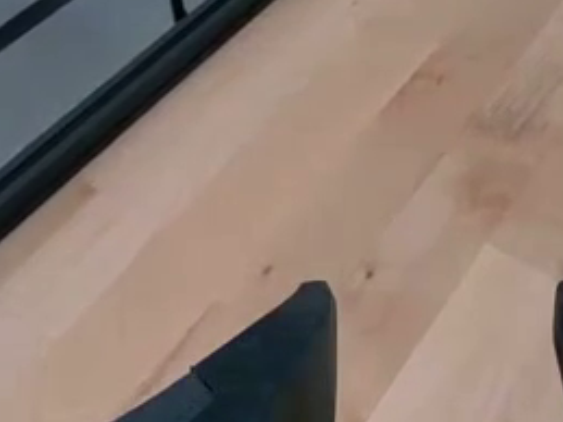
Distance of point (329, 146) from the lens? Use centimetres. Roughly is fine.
41
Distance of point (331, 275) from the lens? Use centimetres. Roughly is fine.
37
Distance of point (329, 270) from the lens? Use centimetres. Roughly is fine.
37
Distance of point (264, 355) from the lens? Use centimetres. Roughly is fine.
8
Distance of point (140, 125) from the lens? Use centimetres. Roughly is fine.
44
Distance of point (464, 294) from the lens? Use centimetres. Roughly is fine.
35
